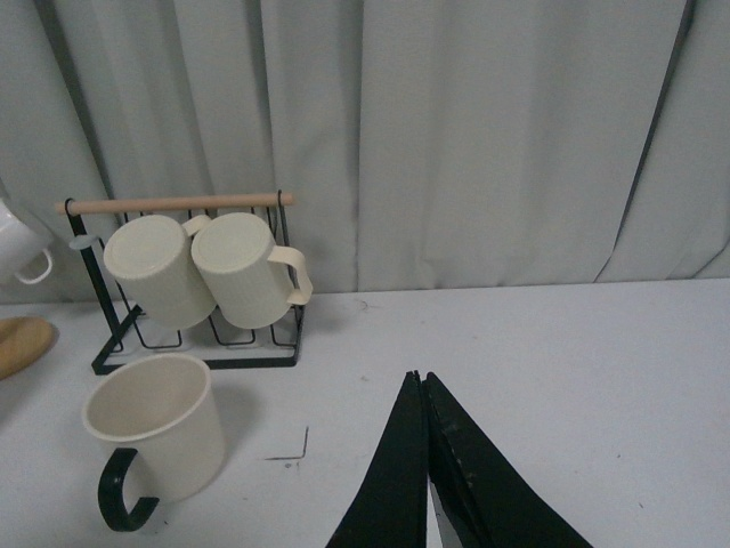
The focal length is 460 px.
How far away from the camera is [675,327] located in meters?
0.55

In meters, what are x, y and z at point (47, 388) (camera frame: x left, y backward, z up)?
(0.341, -0.483, -0.117)

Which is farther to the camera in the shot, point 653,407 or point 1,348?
point 1,348

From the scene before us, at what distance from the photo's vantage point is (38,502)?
0.37 metres

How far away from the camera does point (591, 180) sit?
53.4 centimetres

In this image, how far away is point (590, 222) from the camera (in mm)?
569

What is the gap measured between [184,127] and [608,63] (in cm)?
44.9

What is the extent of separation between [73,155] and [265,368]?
31.7 centimetres

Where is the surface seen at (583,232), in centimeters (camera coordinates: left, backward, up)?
(-27.9, -57.8, 6.0)

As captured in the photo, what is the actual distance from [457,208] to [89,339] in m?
0.48

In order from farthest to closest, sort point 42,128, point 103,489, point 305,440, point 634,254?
point 634,254 → point 42,128 → point 305,440 → point 103,489

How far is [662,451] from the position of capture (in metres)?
0.40

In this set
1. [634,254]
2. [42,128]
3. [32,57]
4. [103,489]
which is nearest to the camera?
[103,489]

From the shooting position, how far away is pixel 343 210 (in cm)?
54.8

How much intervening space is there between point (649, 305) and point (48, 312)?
2.631 feet

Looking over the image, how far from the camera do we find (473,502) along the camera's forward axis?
0.214 feet

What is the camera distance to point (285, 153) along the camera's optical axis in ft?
1.64

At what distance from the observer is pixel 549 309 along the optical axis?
1.929 feet

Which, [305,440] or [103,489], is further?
[305,440]

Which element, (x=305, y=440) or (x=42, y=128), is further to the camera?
(x=42, y=128)

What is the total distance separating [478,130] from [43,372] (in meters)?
0.55

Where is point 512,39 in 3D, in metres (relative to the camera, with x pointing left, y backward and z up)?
(-0.147, -0.450, 0.240)

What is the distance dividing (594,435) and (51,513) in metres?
0.47
